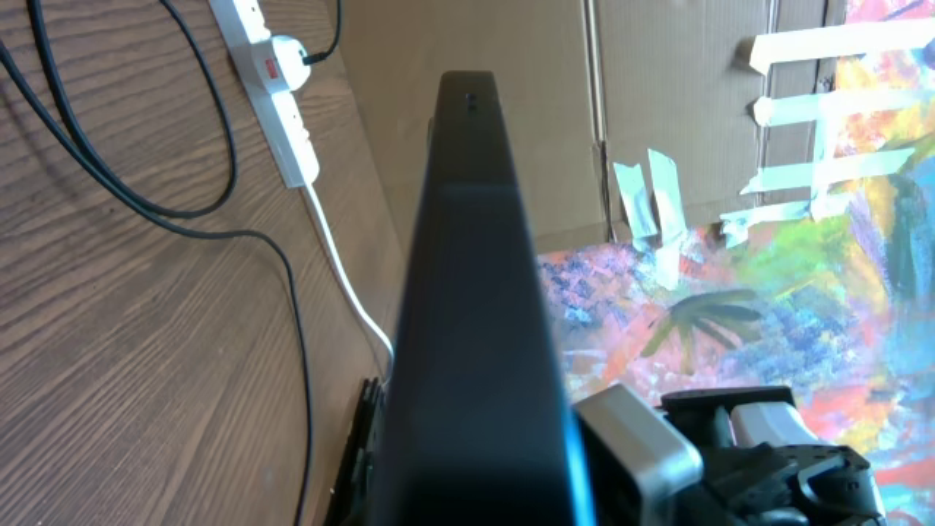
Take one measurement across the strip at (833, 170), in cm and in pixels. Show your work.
Actual span ≈ 30.9 cm
Edges: (748, 183), (904, 160)
Apparent span = √((904 - 748)² + (183 - 160)²) = 158 px
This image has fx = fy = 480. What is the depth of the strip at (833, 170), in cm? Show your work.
Depth = focal length × actual span / apparent span = 480 × 30.9 / 158 = 93.9 cm
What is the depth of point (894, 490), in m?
1.347
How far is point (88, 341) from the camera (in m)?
0.257
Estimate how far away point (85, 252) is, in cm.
26.6
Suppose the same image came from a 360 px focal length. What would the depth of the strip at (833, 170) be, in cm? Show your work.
Depth = focal length × actual span / apparent span = 360 × 30.9 / 158 = 70.4 cm
